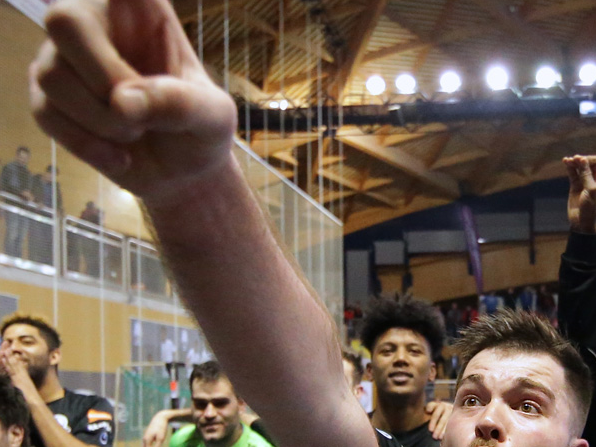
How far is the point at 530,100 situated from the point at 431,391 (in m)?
7.34

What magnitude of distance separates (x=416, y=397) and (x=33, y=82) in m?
3.84

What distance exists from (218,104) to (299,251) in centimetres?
1576

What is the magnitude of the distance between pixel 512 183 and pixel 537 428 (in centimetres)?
3490

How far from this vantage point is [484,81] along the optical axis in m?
24.0

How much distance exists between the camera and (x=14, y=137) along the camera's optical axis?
7648mm

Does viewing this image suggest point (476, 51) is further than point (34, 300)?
Yes

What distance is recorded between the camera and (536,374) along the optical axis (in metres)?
2.03

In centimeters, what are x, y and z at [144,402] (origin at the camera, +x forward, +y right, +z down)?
(1084, -155, 180)

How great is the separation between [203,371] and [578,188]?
120 inches

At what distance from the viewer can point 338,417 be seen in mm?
1392

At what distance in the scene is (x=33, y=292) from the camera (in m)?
7.99

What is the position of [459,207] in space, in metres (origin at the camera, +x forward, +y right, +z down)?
(36.44, 5.50, -0.55)

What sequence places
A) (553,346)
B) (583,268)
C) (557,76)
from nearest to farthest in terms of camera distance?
(553,346)
(583,268)
(557,76)

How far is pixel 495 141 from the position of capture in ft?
105

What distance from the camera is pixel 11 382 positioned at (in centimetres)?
403

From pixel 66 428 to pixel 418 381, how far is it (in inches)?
78.6

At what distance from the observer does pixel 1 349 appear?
18.3 ft

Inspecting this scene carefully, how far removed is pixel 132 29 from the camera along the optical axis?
2.98 ft

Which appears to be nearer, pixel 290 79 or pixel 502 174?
pixel 290 79

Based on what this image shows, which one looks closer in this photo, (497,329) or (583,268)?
(497,329)

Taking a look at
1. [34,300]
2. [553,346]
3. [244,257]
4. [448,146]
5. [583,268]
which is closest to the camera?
[244,257]

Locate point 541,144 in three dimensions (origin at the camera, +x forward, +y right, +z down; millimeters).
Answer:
(32538, 7416, -2410)
